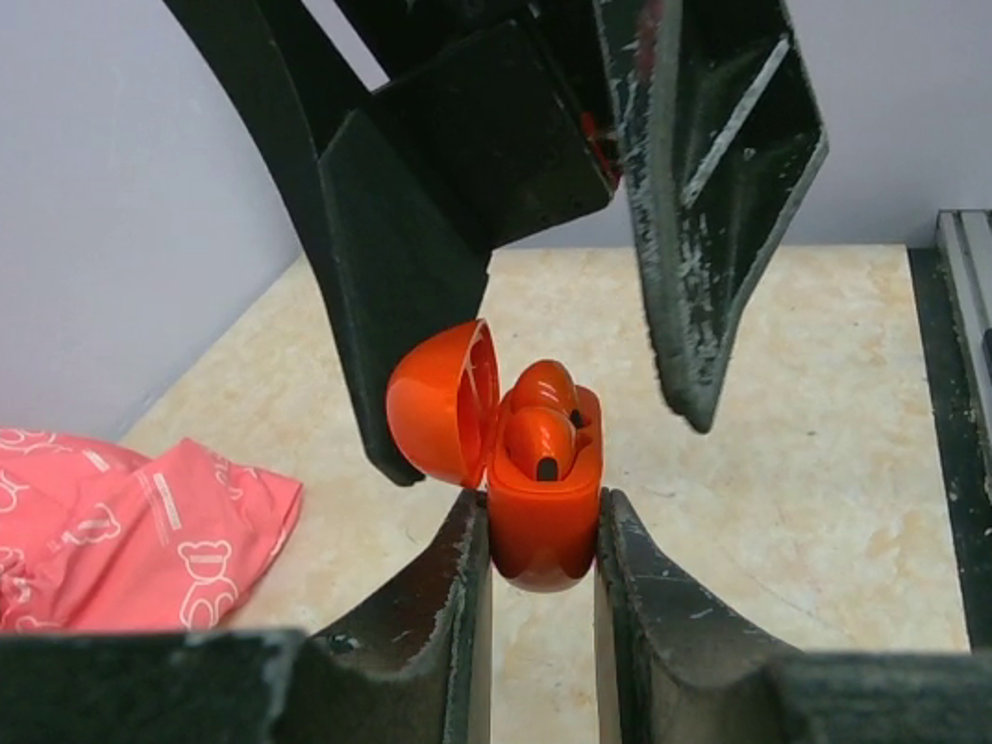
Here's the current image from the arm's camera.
From the image, the width of the earbud near column 541, row 434 is estimated at 0.5 in.
The z-distance from the camera to the earbud near column 541, row 434 is 4.9 in.
